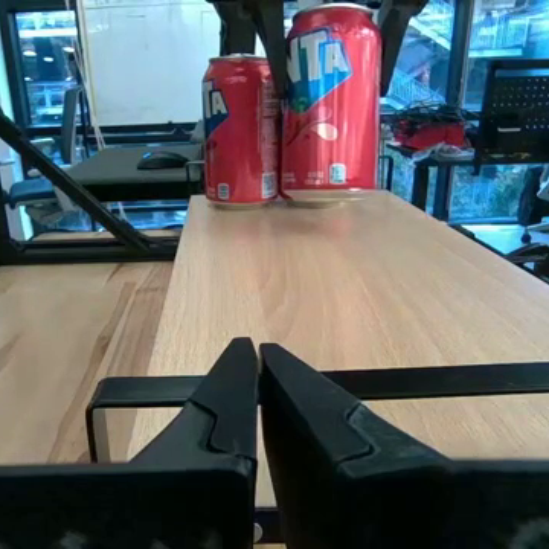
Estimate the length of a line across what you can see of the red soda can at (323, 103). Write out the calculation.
Real size ≈ 6.2 cm
Opposite edges: (286, 102), (379, 106)
Apparent size = sqrt((379 - 286)^2 + (106 - 102)^2) = 93 px
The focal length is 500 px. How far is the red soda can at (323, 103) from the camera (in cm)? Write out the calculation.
Distance from the camera = focal length * real size / apparent size = 500 * 6.2 / 93 = 33.3 cm
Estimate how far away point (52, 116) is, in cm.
365.6
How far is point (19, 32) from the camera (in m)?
3.505
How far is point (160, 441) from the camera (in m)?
0.063
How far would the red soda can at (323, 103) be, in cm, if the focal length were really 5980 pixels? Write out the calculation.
Distance from the camera = focal length * real size / apparent size = 5980 * 6.2 / 93 = 398.7 cm
